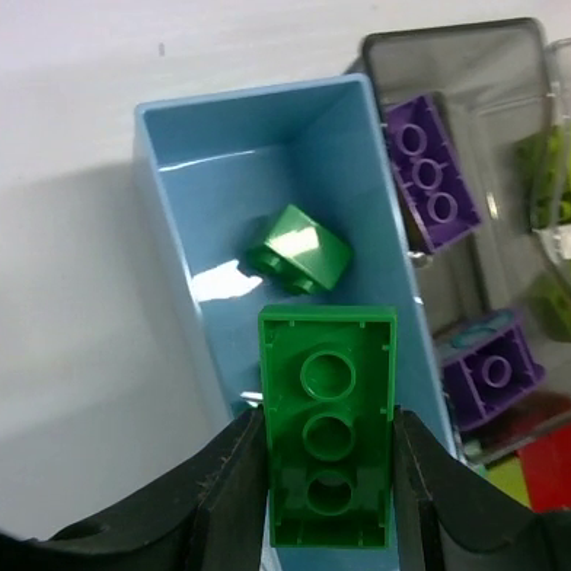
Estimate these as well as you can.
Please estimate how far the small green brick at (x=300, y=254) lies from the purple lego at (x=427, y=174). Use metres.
around 0.076 metres
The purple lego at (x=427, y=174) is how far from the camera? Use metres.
around 0.252 metres
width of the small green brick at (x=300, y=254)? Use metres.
around 0.032 metres
